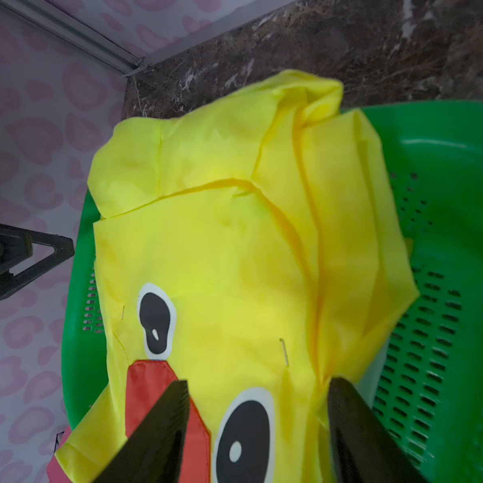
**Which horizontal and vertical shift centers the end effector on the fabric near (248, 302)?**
3 mm to the left, 7 mm up.

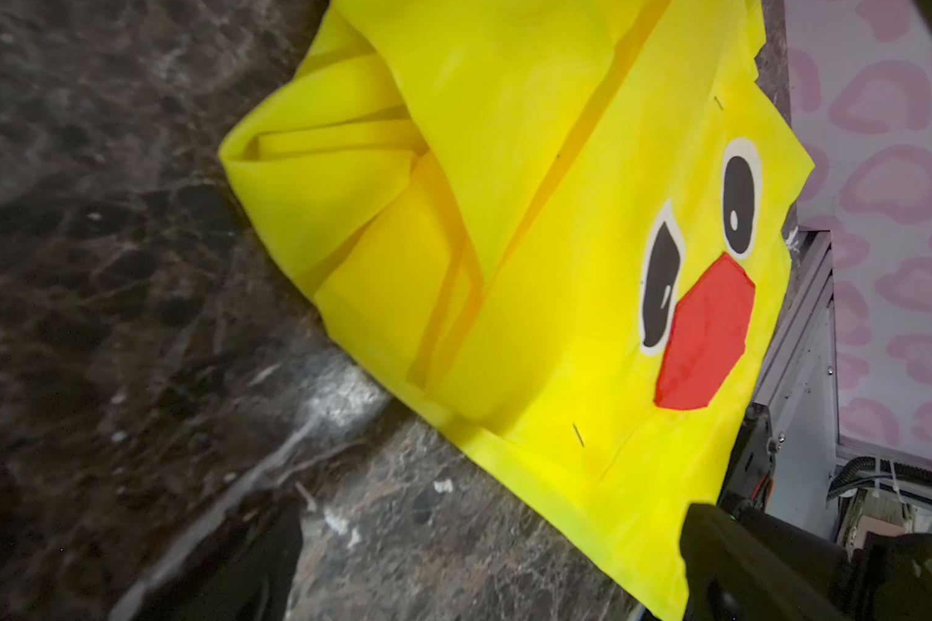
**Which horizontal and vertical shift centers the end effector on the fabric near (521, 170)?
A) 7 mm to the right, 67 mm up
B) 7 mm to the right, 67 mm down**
A

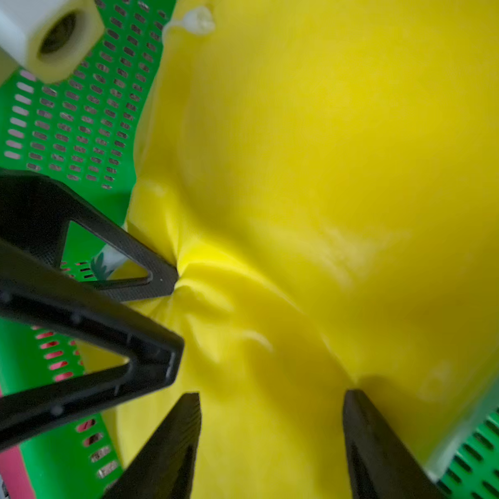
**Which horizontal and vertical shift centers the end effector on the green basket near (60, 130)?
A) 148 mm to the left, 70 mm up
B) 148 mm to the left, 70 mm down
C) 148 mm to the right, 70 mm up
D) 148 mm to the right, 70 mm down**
A

